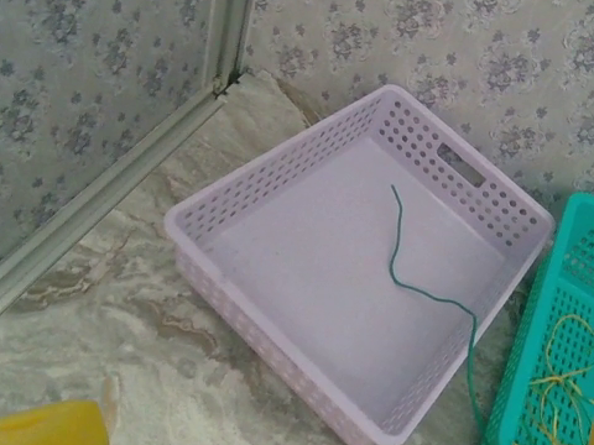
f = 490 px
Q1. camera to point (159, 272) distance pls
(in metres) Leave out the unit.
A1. 0.457

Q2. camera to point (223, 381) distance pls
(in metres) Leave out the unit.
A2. 0.414

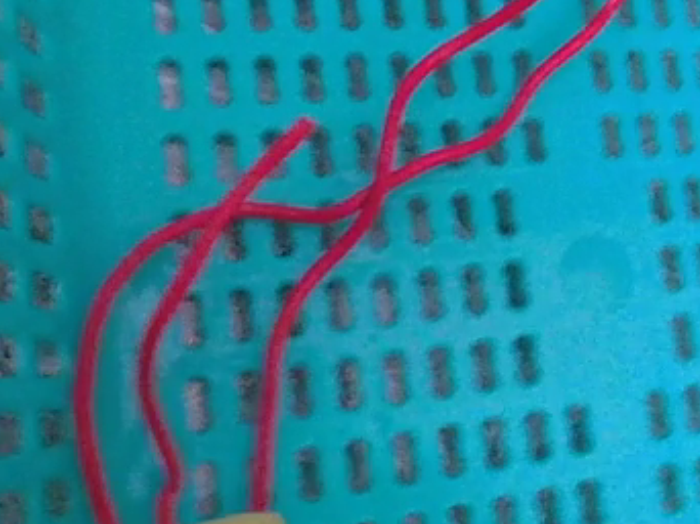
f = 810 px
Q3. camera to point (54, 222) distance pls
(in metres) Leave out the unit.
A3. 0.151

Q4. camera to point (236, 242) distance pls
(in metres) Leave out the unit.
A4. 0.157

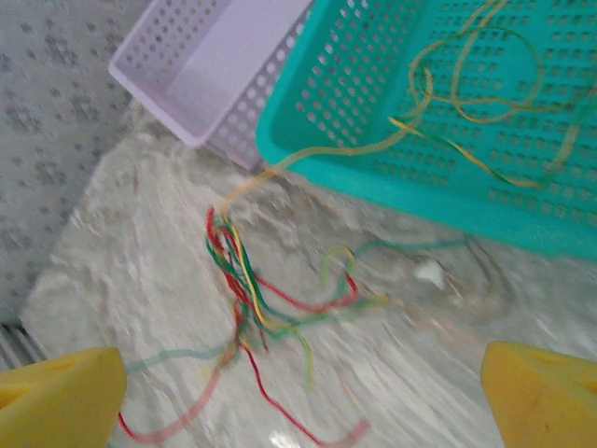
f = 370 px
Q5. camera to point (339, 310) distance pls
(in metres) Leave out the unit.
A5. 0.305

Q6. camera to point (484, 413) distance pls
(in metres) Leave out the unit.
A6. 0.236

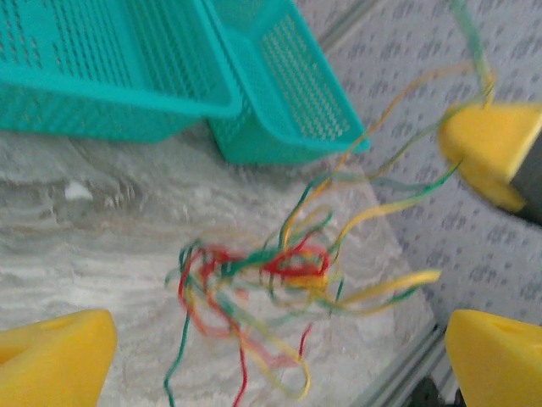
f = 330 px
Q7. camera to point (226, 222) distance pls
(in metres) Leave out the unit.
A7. 0.390

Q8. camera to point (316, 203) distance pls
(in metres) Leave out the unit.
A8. 0.542

